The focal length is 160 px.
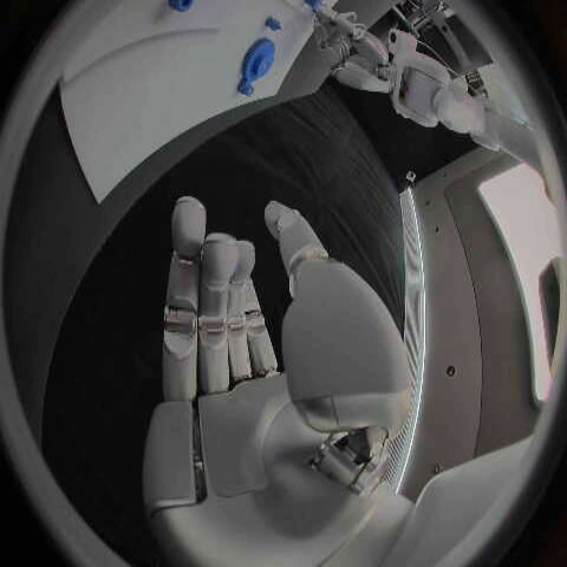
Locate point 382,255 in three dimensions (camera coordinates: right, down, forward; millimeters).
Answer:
(991, -209, 1333)

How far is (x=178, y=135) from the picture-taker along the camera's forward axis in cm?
15.5

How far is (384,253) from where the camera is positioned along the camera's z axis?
1387 mm

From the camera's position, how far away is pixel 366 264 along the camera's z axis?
1.12 m

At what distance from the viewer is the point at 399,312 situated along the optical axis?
1403mm

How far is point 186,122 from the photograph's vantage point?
0.15m

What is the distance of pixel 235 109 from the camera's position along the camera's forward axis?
0.22 m

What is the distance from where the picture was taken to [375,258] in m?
1.23

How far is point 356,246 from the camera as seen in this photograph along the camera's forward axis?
1.07 metres

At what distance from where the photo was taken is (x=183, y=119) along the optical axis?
0.472 ft
